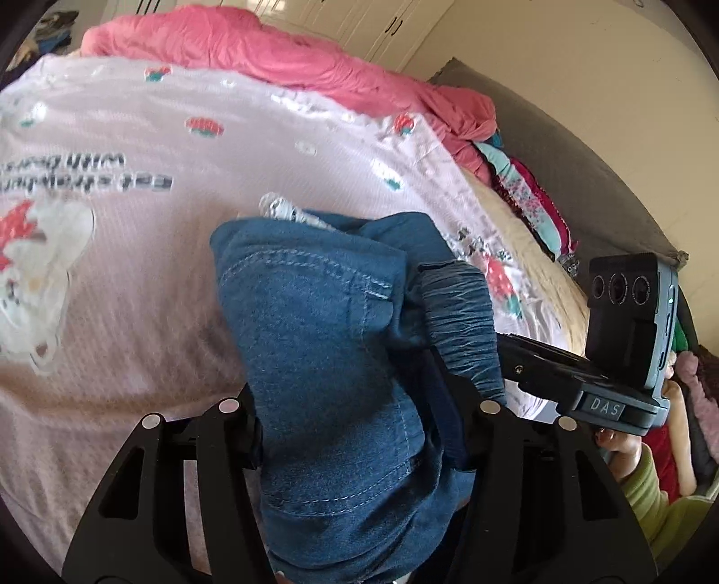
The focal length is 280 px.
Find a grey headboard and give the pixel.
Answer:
(597, 179)

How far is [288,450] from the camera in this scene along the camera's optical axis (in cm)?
7.6

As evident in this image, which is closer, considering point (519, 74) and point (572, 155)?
point (572, 155)

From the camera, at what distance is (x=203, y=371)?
0.130 m

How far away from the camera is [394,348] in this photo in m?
0.120

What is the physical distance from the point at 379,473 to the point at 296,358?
0.051 meters

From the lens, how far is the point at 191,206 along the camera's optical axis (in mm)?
198

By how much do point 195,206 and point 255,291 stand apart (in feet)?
0.514

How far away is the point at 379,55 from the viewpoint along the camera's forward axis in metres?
2.089

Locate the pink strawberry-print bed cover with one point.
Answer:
(134, 134)

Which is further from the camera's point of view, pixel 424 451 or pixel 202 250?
pixel 202 250

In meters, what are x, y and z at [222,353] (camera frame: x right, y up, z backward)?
(-0.080, -0.039, -0.143)

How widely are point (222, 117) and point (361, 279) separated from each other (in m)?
0.369

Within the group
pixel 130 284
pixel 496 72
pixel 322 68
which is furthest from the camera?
pixel 496 72

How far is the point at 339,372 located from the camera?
9.8cm

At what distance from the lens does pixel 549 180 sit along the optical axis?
1.168 m

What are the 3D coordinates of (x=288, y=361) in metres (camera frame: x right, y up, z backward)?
(-0.025, -0.027, -0.094)

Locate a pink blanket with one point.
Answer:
(269, 49)

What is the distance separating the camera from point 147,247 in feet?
0.502

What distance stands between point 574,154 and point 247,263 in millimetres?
1743

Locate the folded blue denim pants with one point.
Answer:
[332,341]
